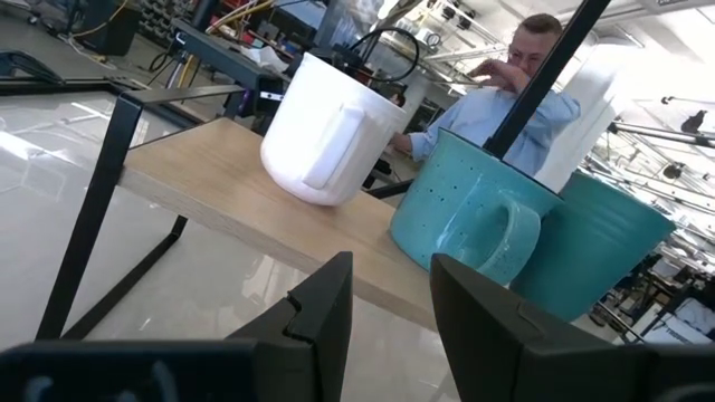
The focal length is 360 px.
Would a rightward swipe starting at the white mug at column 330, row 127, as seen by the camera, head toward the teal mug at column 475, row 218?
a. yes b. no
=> a
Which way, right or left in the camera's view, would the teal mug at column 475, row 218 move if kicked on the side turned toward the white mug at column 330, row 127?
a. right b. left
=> a
